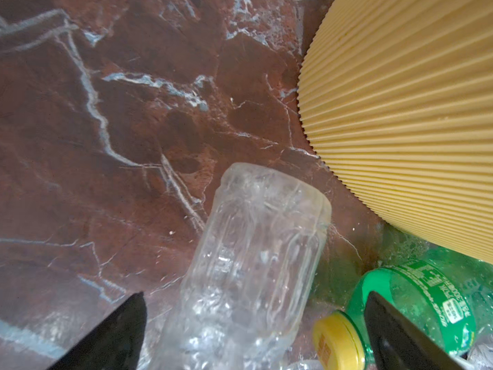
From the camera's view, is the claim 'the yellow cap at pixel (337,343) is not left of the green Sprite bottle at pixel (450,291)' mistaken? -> Yes.
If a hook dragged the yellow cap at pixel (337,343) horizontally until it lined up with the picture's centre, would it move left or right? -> Left.
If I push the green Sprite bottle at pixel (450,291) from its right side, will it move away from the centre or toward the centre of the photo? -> Toward the centre.
